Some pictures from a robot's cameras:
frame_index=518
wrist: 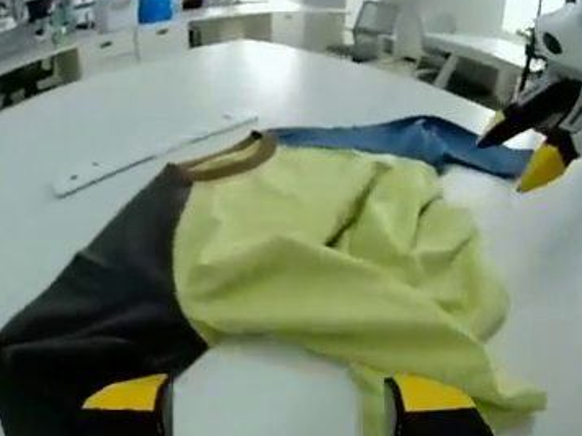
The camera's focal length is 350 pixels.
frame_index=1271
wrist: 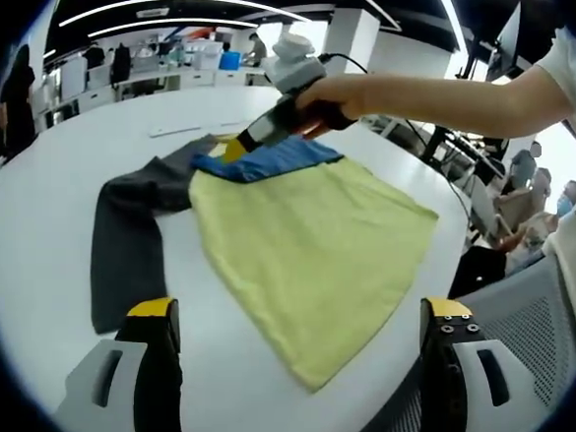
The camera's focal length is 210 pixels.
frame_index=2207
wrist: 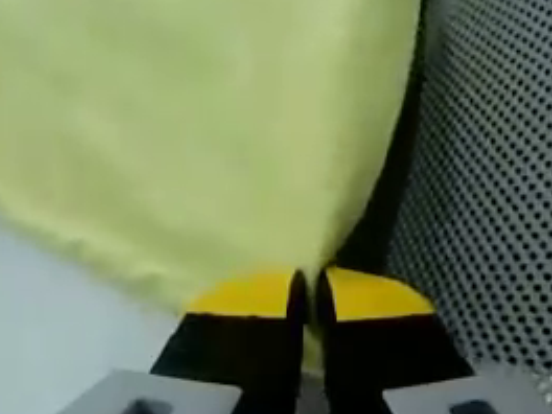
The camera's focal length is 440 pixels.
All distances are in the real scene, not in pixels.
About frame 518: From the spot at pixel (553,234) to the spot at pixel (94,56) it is 234 centimetres.
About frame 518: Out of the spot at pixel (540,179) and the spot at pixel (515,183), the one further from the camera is the spot at pixel (515,183).
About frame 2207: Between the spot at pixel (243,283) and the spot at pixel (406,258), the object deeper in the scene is the spot at pixel (406,258).
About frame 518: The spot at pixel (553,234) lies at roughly 30 centimetres from the camera.
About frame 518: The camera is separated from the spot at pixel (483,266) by 25 centimetres.
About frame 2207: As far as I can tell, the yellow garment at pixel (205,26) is 18 centimetres from the camera.
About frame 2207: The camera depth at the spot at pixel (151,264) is 16 centimetres.
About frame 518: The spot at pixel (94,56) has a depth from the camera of 175 centimetres.
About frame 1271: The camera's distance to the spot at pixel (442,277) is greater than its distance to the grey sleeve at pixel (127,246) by 5 centimetres.
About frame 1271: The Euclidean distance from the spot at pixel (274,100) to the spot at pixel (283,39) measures 66 centimetres.
